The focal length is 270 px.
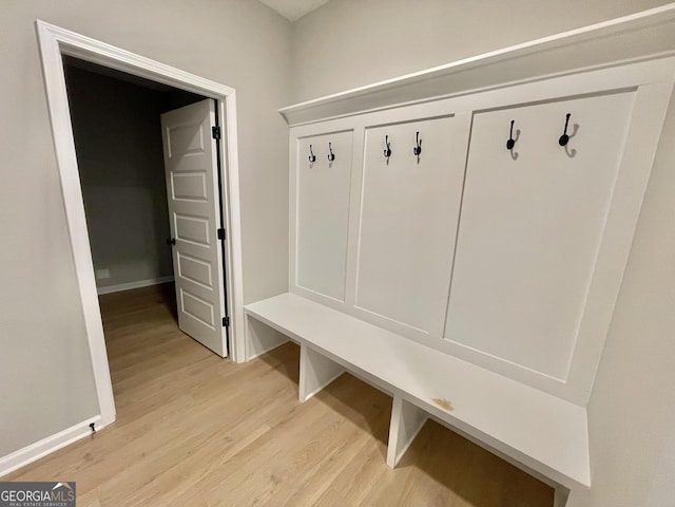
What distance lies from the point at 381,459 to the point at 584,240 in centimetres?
149

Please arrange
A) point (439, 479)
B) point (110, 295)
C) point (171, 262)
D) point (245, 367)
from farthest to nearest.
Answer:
point (171, 262) > point (110, 295) > point (245, 367) > point (439, 479)

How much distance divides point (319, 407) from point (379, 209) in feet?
4.66

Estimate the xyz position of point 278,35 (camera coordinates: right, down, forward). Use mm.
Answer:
(-454, -1688, 2055)

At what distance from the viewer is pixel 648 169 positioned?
99 centimetres

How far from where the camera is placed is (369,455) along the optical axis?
4.92 ft

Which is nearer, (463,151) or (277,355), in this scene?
(463,151)

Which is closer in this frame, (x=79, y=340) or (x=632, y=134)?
(x=632, y=134)

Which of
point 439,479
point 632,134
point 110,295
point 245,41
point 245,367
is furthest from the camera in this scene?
point 110,295

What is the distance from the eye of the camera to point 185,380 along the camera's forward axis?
2020 millimetres

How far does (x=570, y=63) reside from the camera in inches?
42.3

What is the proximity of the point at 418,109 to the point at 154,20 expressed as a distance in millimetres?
1535

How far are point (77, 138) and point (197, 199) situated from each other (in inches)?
99.5

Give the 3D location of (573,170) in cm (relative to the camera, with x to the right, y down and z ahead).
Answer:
(101, -36, 114)

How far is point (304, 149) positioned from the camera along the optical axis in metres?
2.17

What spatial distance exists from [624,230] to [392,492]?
156cm

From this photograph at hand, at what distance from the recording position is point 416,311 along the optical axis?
1.70m

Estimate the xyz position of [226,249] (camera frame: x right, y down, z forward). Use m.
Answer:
(-0.87, -0.03, 2.07)

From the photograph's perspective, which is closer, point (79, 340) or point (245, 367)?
point (79, 340)

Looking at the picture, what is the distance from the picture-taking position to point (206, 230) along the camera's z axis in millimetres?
2127

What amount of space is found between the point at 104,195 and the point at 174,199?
1.97m

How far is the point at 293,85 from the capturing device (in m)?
2.21

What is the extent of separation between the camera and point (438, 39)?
4.74 ft
